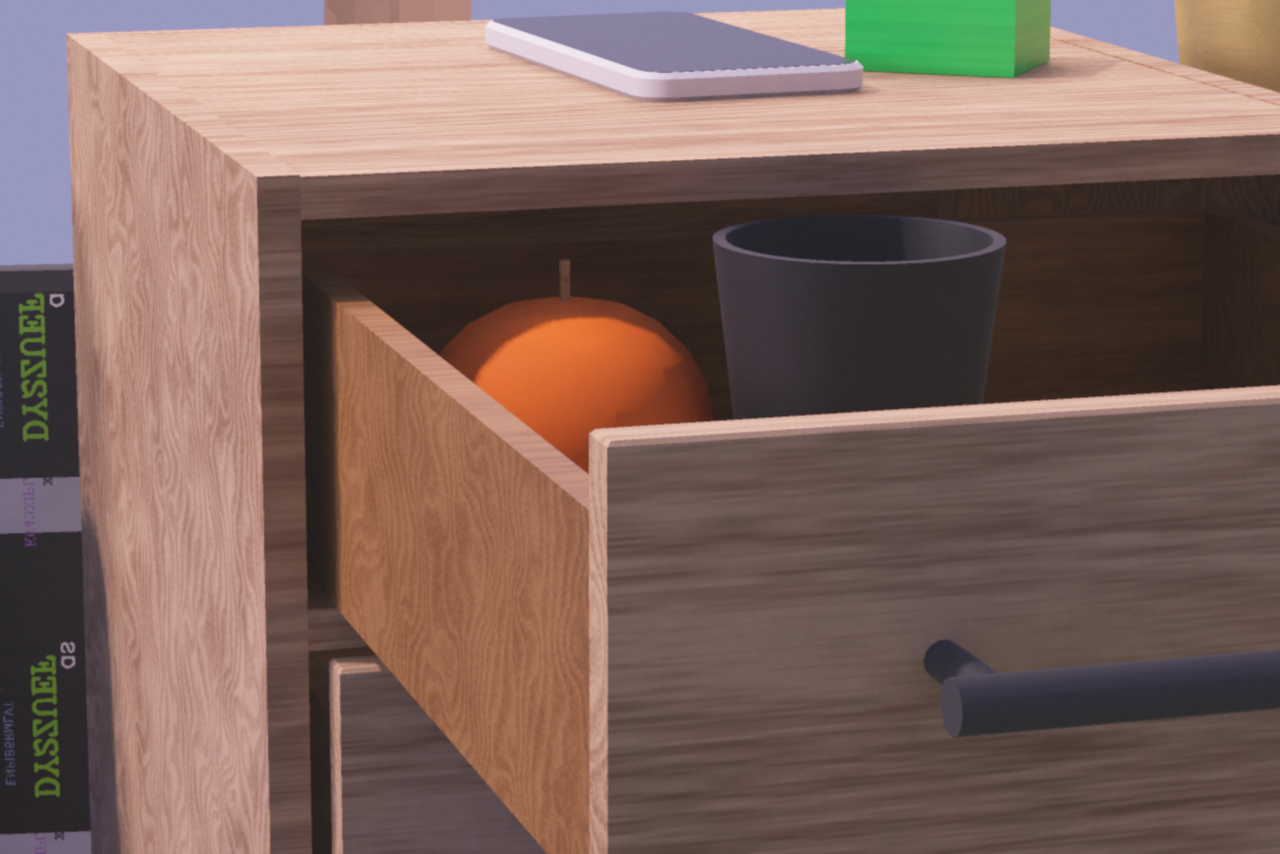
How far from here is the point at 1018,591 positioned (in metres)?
0.74

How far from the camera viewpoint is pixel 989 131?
100.7 centimetres

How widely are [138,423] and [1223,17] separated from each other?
1.222ft

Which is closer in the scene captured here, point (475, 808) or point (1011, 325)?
point (475, 808)

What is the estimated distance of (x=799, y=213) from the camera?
1290 millimetres

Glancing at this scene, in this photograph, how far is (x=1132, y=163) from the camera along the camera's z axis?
3.259 ft

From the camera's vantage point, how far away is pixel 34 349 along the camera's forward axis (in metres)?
1.41

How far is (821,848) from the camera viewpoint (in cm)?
73.7

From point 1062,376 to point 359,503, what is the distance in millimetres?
233

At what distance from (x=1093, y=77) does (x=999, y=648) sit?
0.40 meters

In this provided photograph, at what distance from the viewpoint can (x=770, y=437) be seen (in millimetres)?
716

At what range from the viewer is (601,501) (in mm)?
713

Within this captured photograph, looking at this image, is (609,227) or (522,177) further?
(609,227)

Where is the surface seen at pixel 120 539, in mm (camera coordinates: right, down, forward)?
(-155, 34, 1166)

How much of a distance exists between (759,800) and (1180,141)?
32.2 cm

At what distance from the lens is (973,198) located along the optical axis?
1274 millimetres

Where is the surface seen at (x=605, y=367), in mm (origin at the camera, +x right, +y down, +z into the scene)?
(-8, -14, 940)

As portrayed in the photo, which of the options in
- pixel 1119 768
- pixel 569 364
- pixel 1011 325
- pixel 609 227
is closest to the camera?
pixel 1119 768

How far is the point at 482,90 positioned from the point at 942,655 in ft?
1.29

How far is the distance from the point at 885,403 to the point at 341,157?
0.492ft

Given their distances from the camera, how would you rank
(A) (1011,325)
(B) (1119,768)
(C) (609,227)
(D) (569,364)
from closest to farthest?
(B) (1119,768), (D) (569,364), (A) (1011,325), (C) (609,227)

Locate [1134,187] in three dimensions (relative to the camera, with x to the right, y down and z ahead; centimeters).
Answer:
(14.6, -7.1, 114.9)
